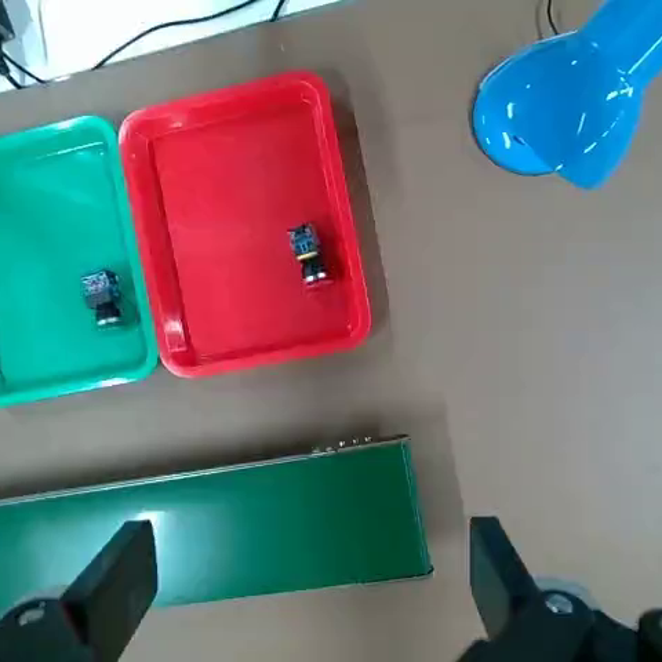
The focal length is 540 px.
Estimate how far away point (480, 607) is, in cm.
12.6
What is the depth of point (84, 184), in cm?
68.3
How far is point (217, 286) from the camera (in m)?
0.67
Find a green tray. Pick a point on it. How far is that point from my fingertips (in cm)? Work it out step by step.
Where the fingertips would meet: pixel (317, 520), depth ≈ 15.6 cm
Green tray: pixel (31, 213), depth ≈ 69.2 cm
Ahead = object depth - fingertip depth = 69.2 - 15.6 = 53.6 cm
Right of the fingertips ≈ -40.4 cm
Down from the fingertips ≈ -21.2 cm
Distance = √(ahead² + right² + down²) = √(53.6² + (-40.4)² + (-21.2)²) = 70.4 cm
